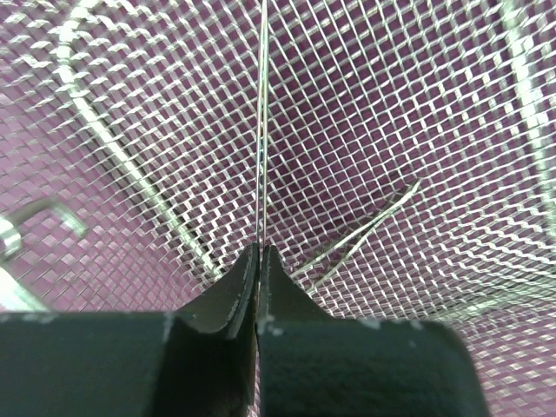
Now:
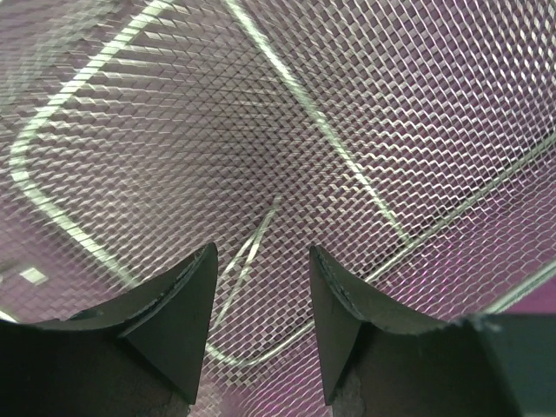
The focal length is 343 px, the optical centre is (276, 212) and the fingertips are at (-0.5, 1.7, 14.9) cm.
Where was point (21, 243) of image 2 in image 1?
[64, 169]
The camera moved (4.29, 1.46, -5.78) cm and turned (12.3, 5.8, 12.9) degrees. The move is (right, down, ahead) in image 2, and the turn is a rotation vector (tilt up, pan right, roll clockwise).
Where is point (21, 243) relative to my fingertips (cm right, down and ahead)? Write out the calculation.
Match in image 1: (64, 169)
Lens distortion: small
Corrected for the turn = (64, 169) rotated by (-12.3, -5.8, -12.9) degrees = (14, 299)
Shift in y = 299 - 243 = 56 px
Pixels from centre = 299 - 212 = 87 px
Depth = (focal length * move down - pixels from centre * move ahead) / shift = (343 * 1.46 - 87 * (-5.78)) / 56 = (500.78 - (-502.86)) / 56 = 1003.64 / 56 = 17.9 cm
Right of the camera: about -13.5 cm
Down from the camera: about 1.7 cm
Offset = (right, down, depth) - fingertips = (-13.5, 1.7, 17.9) - (-0.5, 1.7, 14.9) = (-13.0, 0.0, 3.0) cm
Between the fingers? no
